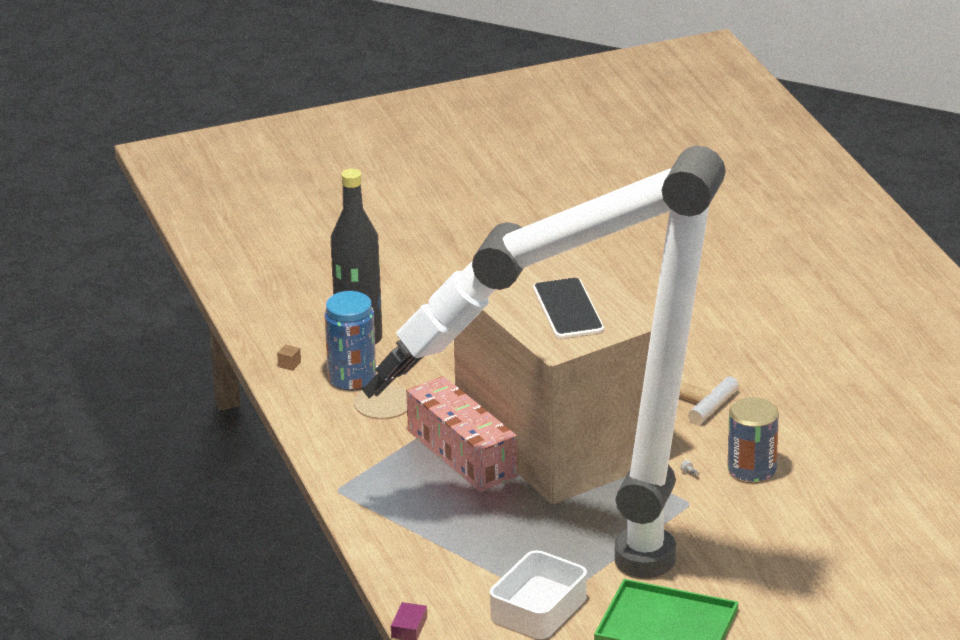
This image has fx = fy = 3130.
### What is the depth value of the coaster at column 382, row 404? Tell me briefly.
486 cm.

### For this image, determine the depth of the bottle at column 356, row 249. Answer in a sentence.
The camera is 491 cm from the bottle at column 356, row 249.

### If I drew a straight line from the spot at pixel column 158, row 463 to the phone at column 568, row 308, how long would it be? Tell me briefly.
That's roughly 158 cm.

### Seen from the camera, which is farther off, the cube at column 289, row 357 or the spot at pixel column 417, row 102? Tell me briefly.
That's the spot at pixel column 417, row 102.

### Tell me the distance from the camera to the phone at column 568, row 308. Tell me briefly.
I'd estimate 462 cm.

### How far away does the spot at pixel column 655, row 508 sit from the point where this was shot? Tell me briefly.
Depth: 441 cm.

